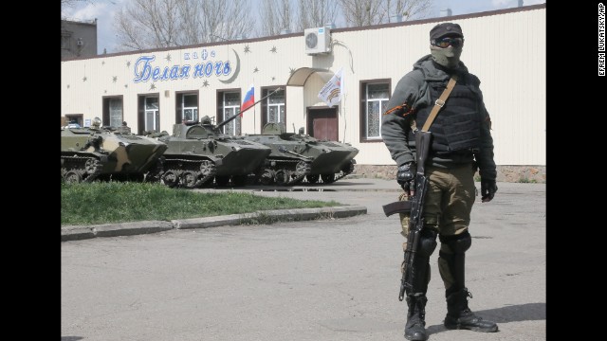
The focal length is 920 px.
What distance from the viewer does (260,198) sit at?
15.9 metres

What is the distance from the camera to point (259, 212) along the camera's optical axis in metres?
13.4

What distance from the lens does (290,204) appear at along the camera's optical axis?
1512cm

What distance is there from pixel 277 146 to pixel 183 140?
9.30ft

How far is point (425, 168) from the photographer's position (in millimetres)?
6094

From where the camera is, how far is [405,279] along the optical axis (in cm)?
608

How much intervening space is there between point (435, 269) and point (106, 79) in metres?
33.1

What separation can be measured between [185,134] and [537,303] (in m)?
18.0

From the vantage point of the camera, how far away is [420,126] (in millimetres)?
6164

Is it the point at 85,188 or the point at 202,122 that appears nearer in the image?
the point at 85,188

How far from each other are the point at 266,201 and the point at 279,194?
5.08 meters

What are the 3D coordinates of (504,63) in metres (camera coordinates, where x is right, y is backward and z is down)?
(6.26, -28.84, -3.33)

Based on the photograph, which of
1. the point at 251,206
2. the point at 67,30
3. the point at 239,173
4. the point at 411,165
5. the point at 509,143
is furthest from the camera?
the point at 67,30

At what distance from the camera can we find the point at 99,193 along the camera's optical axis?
46.2 ft

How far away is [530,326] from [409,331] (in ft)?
3.18

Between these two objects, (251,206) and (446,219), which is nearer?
(446,219)

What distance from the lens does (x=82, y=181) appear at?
2188cm

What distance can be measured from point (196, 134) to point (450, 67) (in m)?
18.5

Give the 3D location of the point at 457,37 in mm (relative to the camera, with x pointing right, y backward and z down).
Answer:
(1026, -6152, -887)

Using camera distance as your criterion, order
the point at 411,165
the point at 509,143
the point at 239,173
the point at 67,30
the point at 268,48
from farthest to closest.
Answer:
the point at 67,30
the point at 268,48
the point at 509,143
the point at 239,173
the point at 411,165

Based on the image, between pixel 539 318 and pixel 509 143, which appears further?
pixel 509 143

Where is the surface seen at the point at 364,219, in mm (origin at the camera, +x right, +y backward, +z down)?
(966, -14586, 771)

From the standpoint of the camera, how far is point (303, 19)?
175 ft
